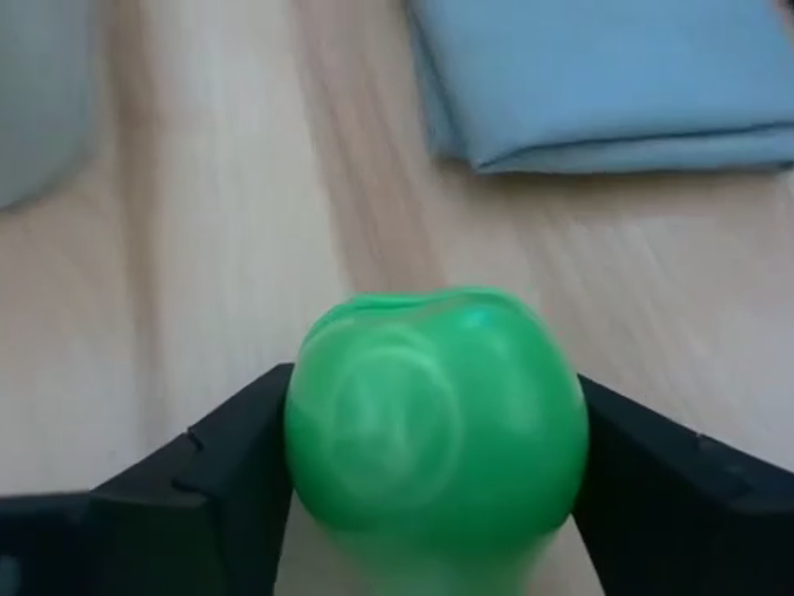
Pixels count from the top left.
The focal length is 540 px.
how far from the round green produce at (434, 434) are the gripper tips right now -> The round green produce at (434, 434) is 3.8 cm away.
